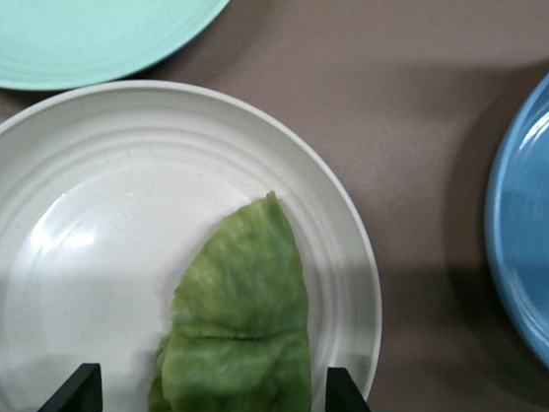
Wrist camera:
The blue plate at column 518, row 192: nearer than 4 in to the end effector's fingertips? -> No.
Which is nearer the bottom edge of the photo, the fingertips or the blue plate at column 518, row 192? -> The fingertips.
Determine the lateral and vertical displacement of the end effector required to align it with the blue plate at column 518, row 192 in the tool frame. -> Right 5.9 in / up 3.3 in.
